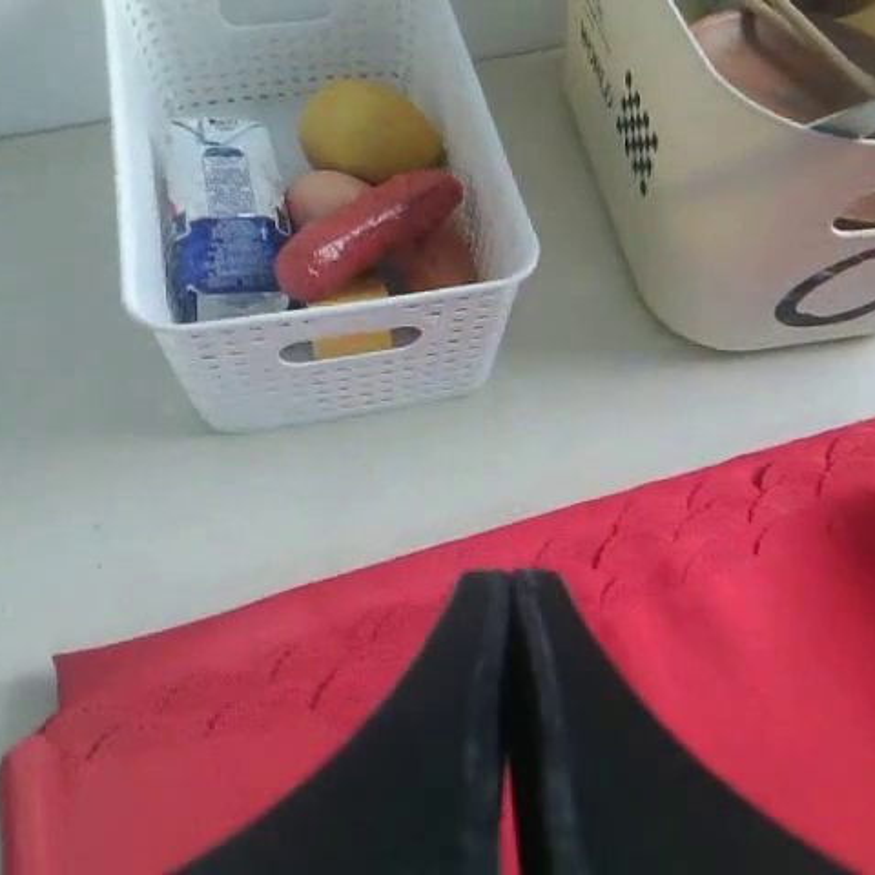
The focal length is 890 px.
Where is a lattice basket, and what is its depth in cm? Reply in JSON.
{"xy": [296, 374], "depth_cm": 34.5}
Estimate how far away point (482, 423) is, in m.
0.395
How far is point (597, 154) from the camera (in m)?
0.457
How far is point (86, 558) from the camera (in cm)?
34.3
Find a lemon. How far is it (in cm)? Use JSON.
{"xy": [369, 124], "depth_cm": 40.9}
